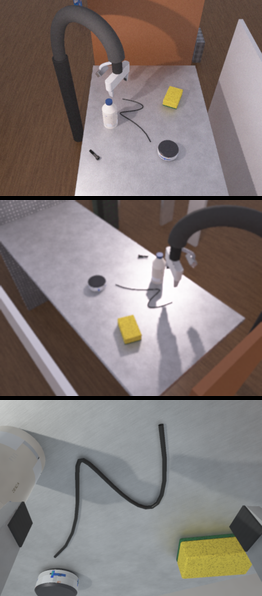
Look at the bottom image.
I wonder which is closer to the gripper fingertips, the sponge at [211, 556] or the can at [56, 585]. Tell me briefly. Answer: The closer one is the sponge.
